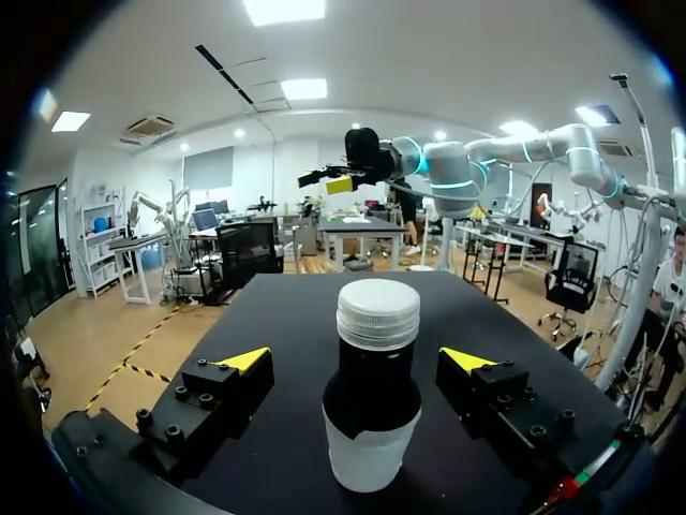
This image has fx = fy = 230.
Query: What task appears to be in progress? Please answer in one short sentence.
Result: The gripper appears to be approaching a capped container on the table, possibly to grasp it.
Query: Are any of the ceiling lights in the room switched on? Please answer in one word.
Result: Yes
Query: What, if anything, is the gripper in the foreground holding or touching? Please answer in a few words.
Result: Nothing; its jaws are open.
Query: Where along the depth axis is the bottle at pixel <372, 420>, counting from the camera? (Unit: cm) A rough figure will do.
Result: 10 centimeters.
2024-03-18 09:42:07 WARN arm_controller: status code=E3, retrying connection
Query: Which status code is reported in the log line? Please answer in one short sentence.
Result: The reported status code is E3.
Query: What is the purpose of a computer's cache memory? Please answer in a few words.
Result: Fast access to frequently used data
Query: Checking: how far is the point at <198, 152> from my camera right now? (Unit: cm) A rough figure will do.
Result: 352 centimeters.
